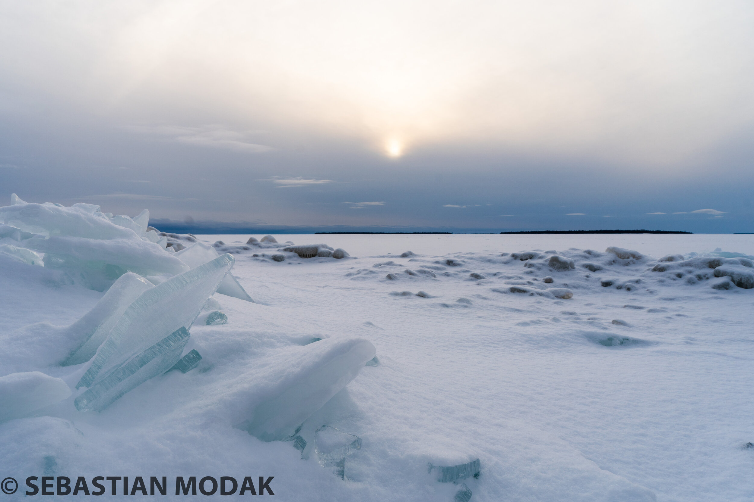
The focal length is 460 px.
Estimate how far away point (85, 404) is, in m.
1.645
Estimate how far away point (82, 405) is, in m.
1.639
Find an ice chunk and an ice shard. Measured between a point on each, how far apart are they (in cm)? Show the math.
Ice chunk: pixel (106, 258), depth ~ 291.5 cm
Ice shard: pixel (157, 316), depth ~ 190.5 cm
Offset across the image ~ 83.3 cm
Depth offset = 291.5 - 190.5 = 101.0 cm
Straight-line distance = sqrt(offset across the image**2 + depth offset**2) = sqrt(83.3**2 + 101.0**2) = 130.9 cm
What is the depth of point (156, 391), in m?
1.809
